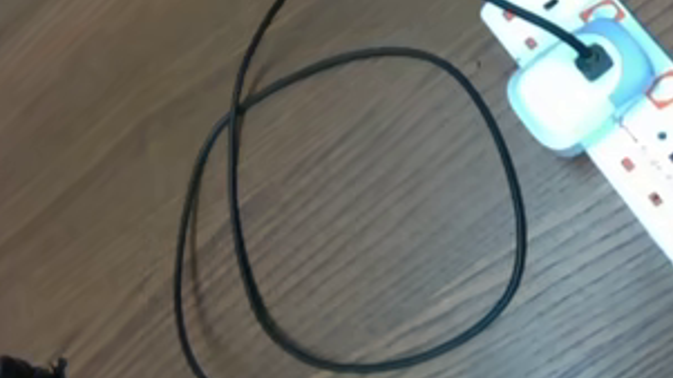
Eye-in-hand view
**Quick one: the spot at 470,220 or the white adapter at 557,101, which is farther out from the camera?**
the spot at 470,220

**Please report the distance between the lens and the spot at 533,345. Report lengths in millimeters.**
around 394 mm

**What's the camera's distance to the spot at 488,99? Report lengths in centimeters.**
around 42.4 cm

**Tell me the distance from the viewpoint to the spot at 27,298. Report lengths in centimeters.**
around 56.1 cm

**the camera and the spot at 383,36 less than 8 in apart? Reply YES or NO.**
NO

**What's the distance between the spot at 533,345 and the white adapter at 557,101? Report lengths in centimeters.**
around 13.6 cm

